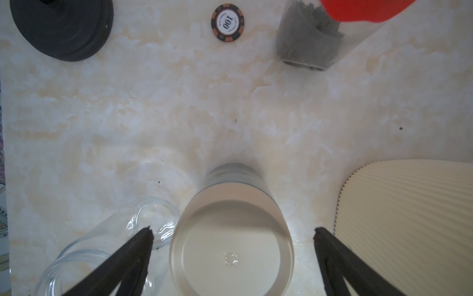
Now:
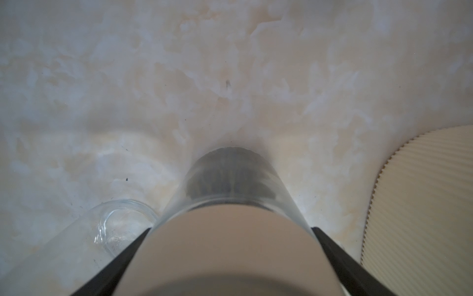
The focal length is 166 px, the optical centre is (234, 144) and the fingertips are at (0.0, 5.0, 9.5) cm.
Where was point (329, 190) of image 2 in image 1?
[304, 201]
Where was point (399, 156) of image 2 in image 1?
[353, 178]
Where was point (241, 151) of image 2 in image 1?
[242, 165]
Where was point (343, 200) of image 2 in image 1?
[316, 210]
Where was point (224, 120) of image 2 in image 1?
[231, 145]
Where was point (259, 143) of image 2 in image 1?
[255, 162]
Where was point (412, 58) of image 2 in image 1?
[356, 113]
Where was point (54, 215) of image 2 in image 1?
[100, 206]
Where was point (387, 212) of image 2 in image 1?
[348, 222]
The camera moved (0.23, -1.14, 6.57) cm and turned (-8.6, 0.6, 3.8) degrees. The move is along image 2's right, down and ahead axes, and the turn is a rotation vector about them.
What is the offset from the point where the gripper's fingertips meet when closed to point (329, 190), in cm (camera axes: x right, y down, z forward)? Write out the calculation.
Match in image 1: (304, 201)
Lens distortion: small
With the camera's turn undone = (304, 201) rotated by (8.6, -0.6, -3.8) degrees = (302, 170)
Parallax in x = 302 - 329 = -27 px
Pixels from centre = 302 - 234 = 68 px
Depth = (focal length * move right - pixels from centre * move ahead) / parallax = (166 * 0.23 - 68 * 6.57) / (-27) = (38.18 - 446.76) / (-27) = -408.58 / (-27) = 15.1 cm
Right of the camera ≈ 8.7 cm
Down from the camera ≈ 3.9 cm
From the fingertips = (right, down, depth) - fingertips = (8.7, 3.9, 15.1) - (0.0, 5.0, 9.5) = (8.7, -1.1, 5.6) cm
Would the fingertips close on that exact spot? no
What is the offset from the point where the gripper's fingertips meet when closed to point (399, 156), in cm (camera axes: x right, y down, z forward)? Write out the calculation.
Match in image 1: (353, 178)
Lens distortion: small
With the camera's turn undone = (353, 178) rotated by (8.6, -0.6, -3.8) degrees = (350, 145)
Parallax in x = 350 - 399 = -49 px
Pixels from centre = 350 - 234 = 116 px
Depth = (focal length * move right - pixels from centre * move ahead) / parallax = (166 * 0.23 - 116 * 6.57) / (-49) = (38.18 - 762.12) / (-49) = -723.94 / (-49) = 14.8 cm
Right of the camera = (x - centre x) * depth / focal length = (399 - 234) * 14.8 / 166 = 14.7 cm
Down from the camera = (y - centre y) * depth / focal length = (156 - 144) * 14.8 / 166 = 1.1 cm
From the fingertips = (right, down, depth) - fingertips = (14.7, 1.1, 14.8) - (0.0, 5.0, 9.5) = (14.7, -3.9, 5.3) cm
Would the fingertips close on that exact spot? no
